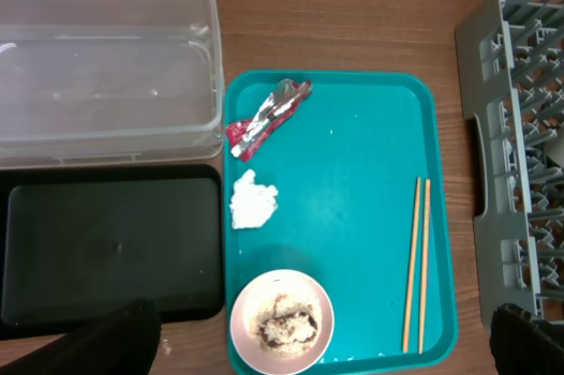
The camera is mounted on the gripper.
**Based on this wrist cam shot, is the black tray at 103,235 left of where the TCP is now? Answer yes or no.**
yes

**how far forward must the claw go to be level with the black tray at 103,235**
293 mm

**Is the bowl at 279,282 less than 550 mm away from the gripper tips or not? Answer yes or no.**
yes

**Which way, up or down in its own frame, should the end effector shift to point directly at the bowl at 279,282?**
down

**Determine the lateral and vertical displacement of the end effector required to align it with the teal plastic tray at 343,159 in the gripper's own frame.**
23 mm right, 102 mm down

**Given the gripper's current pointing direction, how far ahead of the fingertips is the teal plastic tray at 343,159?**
398 mm

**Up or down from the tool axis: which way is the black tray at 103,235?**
down

